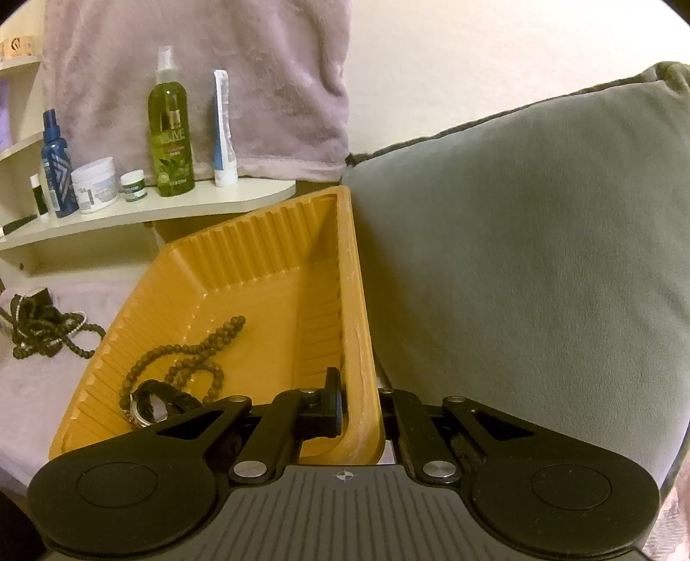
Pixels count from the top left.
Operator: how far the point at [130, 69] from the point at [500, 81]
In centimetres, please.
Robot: 49.4
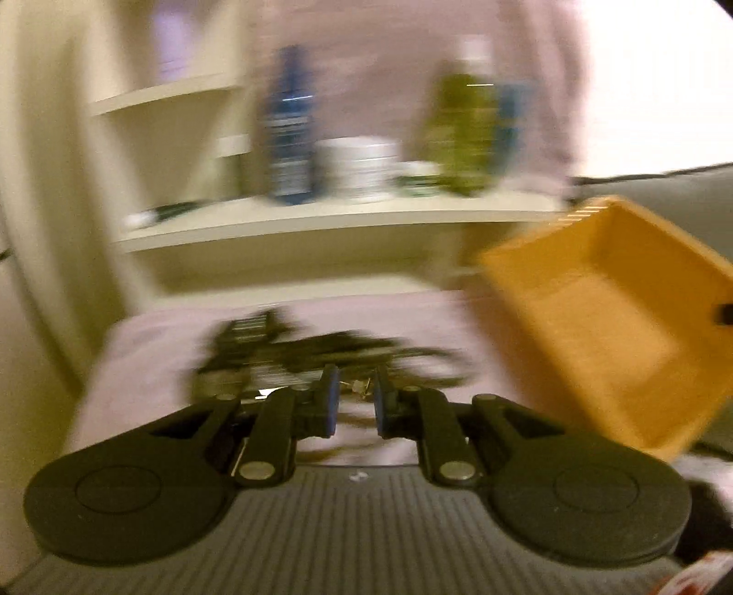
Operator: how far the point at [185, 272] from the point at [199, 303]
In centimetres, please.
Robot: 6.8
